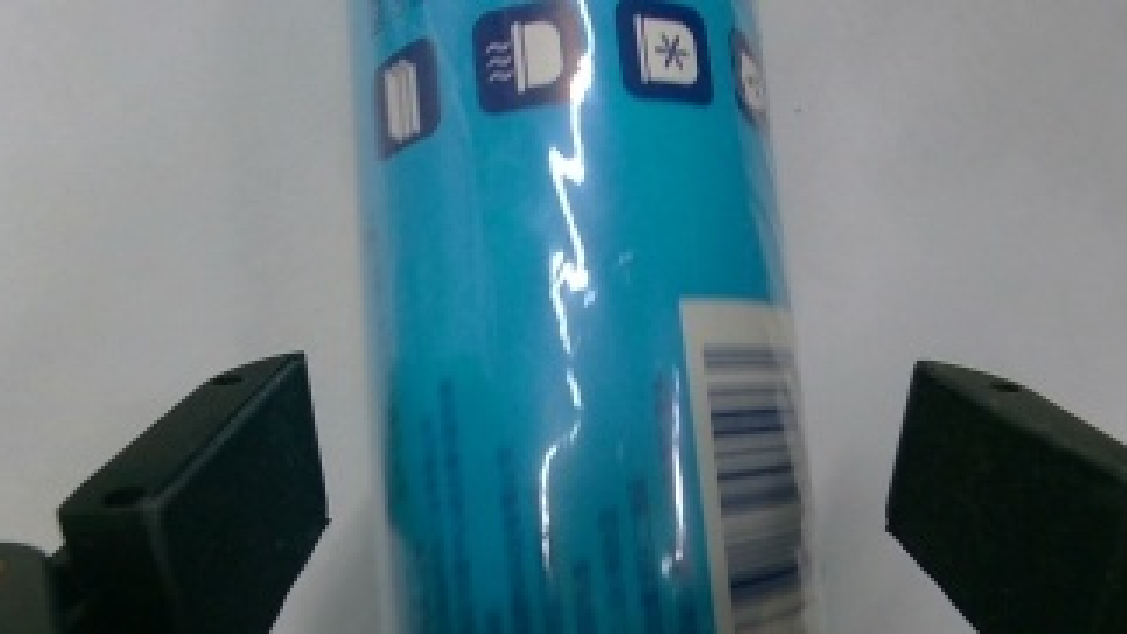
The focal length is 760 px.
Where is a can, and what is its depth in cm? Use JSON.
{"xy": [568, 348], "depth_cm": 8.1}
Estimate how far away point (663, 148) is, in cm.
8.5
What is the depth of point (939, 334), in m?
0.14
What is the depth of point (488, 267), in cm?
8.4
